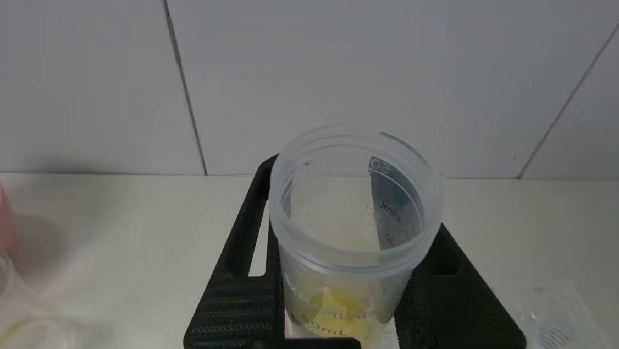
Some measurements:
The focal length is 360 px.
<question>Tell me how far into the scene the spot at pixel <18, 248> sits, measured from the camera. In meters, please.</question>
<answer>0.370 m</answer>
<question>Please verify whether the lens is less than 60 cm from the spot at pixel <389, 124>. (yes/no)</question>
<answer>yes</answer>
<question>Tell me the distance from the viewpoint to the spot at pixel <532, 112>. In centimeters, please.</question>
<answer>40.3 cm</answer>
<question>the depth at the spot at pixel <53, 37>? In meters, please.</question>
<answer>0.316 m</answer>
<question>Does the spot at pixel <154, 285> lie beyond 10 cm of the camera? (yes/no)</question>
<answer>yes</answer>
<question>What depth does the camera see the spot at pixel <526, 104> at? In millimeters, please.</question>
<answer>395 mm</answer>
